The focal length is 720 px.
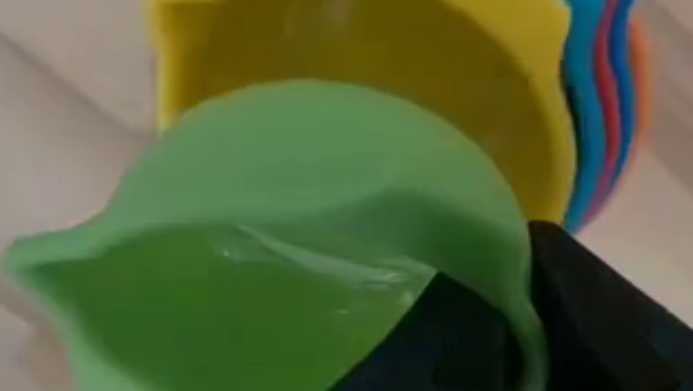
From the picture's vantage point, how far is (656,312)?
0.239 ft

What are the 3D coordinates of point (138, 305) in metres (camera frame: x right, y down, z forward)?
(-0.030, 0.016, 0.115)

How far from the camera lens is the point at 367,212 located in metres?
0.093

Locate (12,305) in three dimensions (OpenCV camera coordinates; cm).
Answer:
(-13.3, 4.3, 31.7)

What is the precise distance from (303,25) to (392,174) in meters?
0.045

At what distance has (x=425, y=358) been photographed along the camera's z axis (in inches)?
2.61

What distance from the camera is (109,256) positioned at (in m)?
0.113

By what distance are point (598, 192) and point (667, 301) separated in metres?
0.074

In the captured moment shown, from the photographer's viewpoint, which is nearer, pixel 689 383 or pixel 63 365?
pixel 689 383

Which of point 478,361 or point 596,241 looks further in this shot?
point 596,241

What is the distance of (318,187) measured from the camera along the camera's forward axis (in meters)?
0.096

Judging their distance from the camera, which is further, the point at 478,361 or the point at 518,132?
the point at 518,132

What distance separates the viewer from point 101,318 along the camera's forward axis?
0.114m

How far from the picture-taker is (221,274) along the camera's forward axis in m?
0.117

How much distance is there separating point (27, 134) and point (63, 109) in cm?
2.1

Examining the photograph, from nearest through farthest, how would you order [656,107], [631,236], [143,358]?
[143,358]
[656,107]
[631,236]

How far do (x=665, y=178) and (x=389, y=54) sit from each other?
88 millimetres

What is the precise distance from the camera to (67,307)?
113 millimetres

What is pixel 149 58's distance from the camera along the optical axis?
0.205m

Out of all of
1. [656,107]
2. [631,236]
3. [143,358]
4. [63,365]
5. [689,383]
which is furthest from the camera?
[63,365]

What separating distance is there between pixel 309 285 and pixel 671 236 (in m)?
0.113

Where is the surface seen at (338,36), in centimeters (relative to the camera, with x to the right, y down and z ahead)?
(-0.1, -2.8, 12.7)
